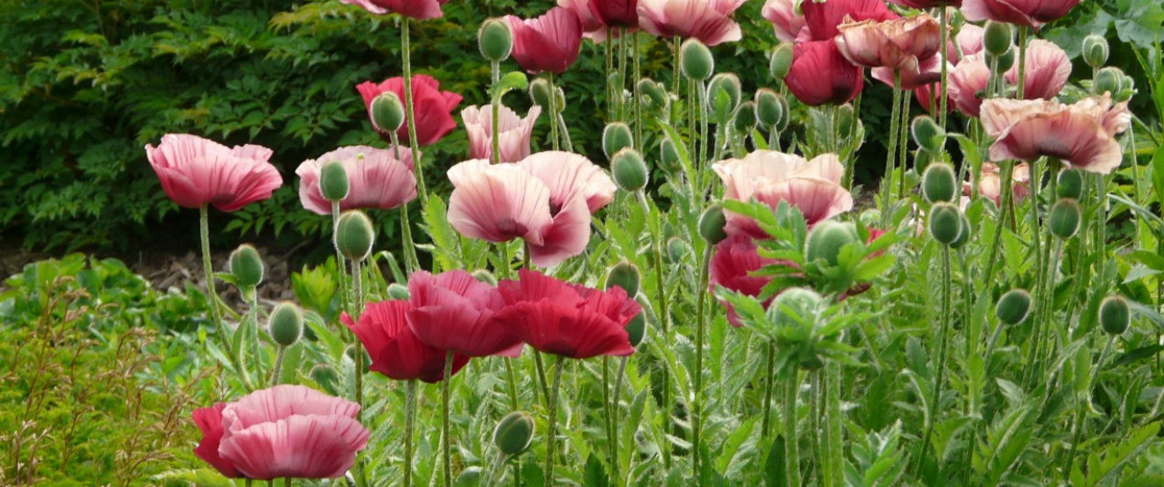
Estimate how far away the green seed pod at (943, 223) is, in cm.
272.1
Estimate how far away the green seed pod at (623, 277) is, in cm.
277.6
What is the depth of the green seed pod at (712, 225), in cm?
273.8
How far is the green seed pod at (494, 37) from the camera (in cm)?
314.2
